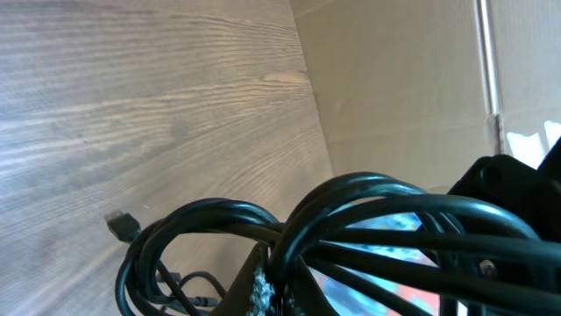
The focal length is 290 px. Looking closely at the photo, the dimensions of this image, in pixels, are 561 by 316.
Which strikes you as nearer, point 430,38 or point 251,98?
point 251,98

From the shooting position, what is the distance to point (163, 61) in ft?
1.393

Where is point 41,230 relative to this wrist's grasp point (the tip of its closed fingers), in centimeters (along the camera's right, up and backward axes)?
(-23.7, -3.7, -18.4)

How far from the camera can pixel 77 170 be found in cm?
31.2

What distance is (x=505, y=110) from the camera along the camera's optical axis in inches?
25.68

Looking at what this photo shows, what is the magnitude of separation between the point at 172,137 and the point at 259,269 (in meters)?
0.386

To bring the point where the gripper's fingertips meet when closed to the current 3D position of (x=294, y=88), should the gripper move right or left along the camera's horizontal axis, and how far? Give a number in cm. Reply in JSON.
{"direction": "right", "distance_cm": 3.4}

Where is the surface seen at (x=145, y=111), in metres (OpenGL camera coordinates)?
(-0.187, 0.065, -0.391)

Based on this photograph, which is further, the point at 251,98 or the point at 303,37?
the point at 303,37

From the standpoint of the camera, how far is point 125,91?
36.9 centimetres

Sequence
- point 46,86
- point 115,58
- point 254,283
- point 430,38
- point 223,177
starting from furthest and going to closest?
1. point 430,38
2. point 223,177
3. point 115,58
4. point 46,86
5. point 254,283

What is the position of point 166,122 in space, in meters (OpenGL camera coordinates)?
(-0.169, 0.053, -0.416)

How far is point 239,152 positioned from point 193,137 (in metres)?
0.111

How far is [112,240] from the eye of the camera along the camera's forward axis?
333 mm

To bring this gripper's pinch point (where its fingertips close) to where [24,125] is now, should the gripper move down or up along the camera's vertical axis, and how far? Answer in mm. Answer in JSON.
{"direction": "up", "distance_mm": 67}

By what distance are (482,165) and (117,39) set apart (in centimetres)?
41.9

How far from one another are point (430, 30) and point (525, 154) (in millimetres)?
367

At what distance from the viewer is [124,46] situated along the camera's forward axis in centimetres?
37.5

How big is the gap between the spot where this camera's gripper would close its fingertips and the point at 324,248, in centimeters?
1.6

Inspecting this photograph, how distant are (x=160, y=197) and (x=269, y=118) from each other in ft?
1.063

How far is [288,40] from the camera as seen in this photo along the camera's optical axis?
775 millimetres

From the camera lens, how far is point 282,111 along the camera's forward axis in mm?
701

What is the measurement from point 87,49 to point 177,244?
0.274 m

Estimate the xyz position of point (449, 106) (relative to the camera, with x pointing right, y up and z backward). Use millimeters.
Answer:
(417, 129, -705)

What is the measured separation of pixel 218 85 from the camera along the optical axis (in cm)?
52.0

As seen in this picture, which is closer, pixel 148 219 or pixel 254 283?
pixel 254 283

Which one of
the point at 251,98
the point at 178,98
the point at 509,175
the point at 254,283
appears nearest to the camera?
the point at 254,283
